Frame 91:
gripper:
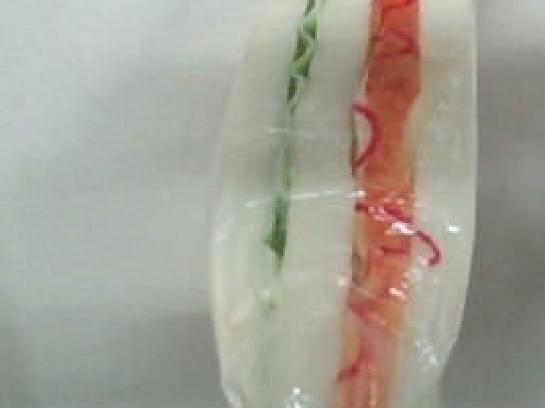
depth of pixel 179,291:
10 inches
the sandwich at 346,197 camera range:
6 inches
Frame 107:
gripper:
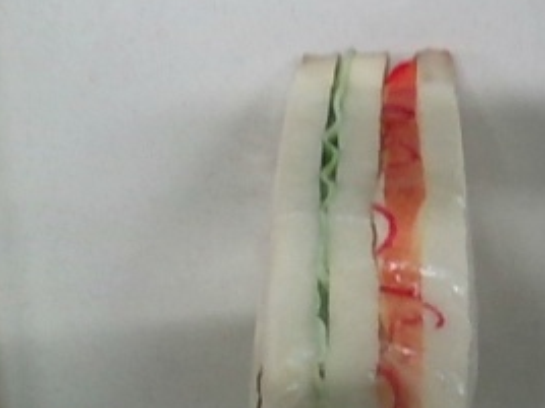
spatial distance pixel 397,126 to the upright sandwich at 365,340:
3 inches
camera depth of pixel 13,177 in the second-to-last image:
10 inches
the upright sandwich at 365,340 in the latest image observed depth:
7 inches
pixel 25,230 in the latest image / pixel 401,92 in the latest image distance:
5 inches
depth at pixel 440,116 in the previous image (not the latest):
6 inches
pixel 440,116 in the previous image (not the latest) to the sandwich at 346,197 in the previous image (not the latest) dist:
1 inch
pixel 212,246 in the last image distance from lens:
10 inches
